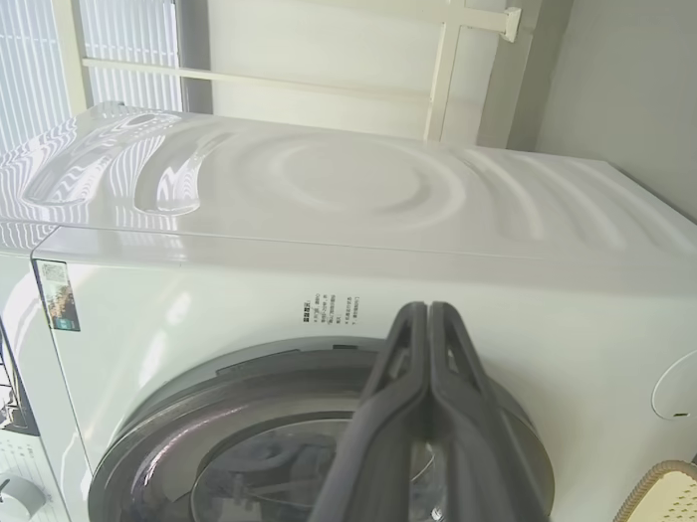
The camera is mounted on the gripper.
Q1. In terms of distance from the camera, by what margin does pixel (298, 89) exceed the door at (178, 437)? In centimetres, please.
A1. Just about 65.8cm.

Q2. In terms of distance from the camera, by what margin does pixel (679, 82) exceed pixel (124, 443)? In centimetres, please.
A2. Just about 16.6cm.

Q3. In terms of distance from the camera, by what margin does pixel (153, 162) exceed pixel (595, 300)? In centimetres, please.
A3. Just about 12.8cm.

